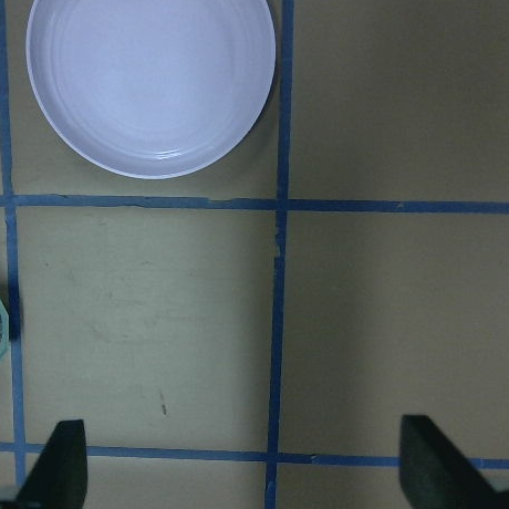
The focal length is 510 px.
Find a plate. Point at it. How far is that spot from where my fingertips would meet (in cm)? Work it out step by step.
Where the fingertips would meet: pixel (239, 429), depth: about 16.0 cm
Plate: pixel (151, 69), depth: about 42.9 cm
Ahead = object depth - fingertip depth = 42.9 - 16.0 = 26.9 cm
Right of the fingertips: about -5.3 cm
Down from the fingertips: about -20.5 cm
Total distance = sqrt(ahead^2 + right^2 + down^2) = sqrt(26.9^2 + (-5.3)^2 + (-20.5)^2) = 34.2 cm
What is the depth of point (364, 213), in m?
0.446
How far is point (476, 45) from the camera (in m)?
0.421
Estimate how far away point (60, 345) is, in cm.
47.5
